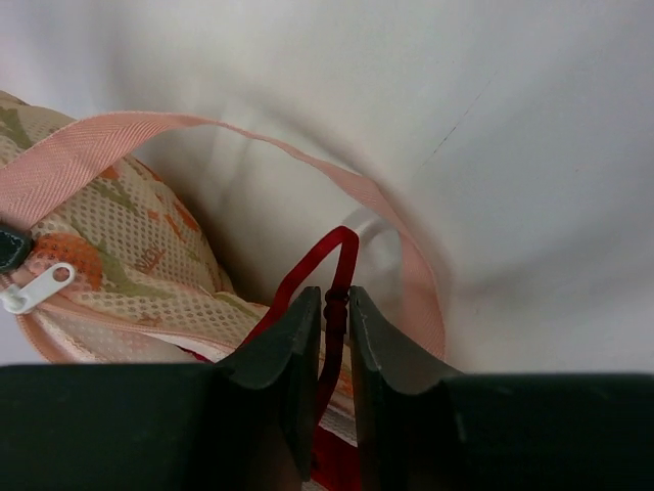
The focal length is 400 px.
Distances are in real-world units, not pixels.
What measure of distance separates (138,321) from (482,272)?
124 mm

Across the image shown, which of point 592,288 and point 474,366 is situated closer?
point 592,288

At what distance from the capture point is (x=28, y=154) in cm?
13.6

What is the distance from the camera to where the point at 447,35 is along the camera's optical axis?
0.11 m

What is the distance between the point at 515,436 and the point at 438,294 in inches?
5.09

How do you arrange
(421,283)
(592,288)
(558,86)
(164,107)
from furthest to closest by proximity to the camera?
1. (164,107)
2. (421,283)
3. (592,288)
4. (558,86)

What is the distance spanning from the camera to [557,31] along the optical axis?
0.09m

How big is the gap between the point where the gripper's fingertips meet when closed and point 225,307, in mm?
47

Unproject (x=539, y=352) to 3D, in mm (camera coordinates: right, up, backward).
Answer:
(74, -38, -141)

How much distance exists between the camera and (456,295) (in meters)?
0.15

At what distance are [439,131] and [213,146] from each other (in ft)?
0.42

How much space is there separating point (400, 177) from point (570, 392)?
114 mm

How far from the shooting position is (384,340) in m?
0.09

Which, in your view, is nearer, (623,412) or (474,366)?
(623,412)

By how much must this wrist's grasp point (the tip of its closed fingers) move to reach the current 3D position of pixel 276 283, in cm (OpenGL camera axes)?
(-3.4, -0.3, -8.9)

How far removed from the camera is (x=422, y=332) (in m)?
0.15

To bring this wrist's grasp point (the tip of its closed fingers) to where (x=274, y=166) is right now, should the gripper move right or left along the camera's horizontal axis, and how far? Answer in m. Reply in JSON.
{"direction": "left", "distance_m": 0.027}

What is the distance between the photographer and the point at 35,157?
137 mm

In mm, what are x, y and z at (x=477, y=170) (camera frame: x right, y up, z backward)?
(44, 23, -121)

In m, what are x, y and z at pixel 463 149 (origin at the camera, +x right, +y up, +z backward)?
(0.040, 0.029, -0.120)

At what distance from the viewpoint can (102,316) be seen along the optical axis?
0.14 m

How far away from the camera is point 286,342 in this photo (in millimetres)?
93

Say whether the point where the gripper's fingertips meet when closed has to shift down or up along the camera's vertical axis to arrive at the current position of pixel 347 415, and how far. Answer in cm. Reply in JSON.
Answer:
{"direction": "down", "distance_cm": 3.8}

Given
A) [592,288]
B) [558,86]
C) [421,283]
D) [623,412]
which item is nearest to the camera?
[623,412]

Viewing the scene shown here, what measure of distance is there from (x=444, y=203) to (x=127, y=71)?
0.647 ft

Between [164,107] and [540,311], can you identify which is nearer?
[540,311]

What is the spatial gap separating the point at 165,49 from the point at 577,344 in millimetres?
214
